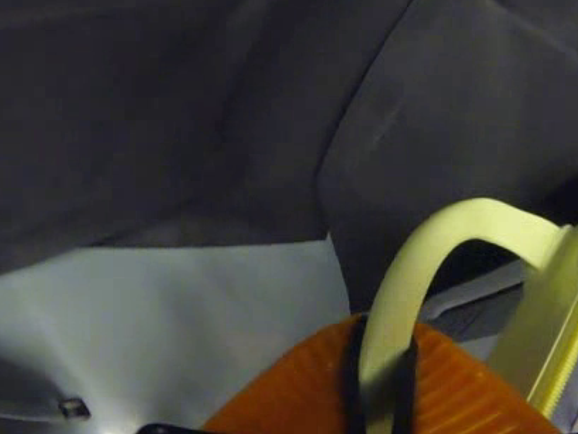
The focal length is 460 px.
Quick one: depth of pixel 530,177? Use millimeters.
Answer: I'd say 577 mm.
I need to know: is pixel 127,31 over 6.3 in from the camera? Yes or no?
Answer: yes
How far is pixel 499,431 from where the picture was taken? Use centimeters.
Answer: 8.3 cm or so.
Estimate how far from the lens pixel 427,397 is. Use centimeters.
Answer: It's 10.1 cm away.
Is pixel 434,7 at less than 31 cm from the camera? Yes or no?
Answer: no
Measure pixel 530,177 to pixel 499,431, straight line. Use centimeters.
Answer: It's about 58.8 cm.
